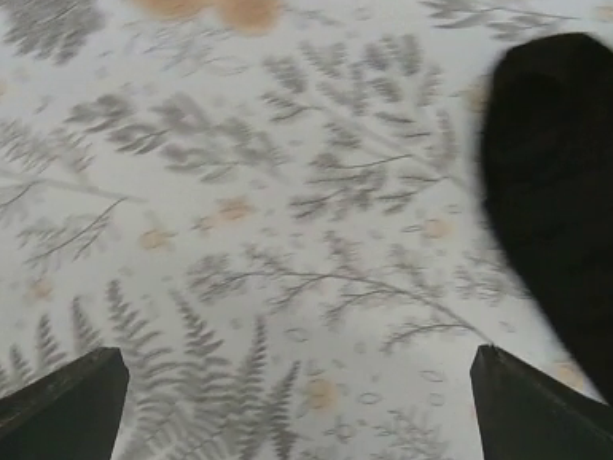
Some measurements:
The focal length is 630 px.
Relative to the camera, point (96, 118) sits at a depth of 30.7 cm.
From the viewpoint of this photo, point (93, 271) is 29.8 cm away.
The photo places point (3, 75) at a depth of 31.0 cm.
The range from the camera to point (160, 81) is 31.0 cm.
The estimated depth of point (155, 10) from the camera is 31.4 cm.
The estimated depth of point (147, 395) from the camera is 29.0 cm.
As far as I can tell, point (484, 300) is 29.6 cm from the camera.
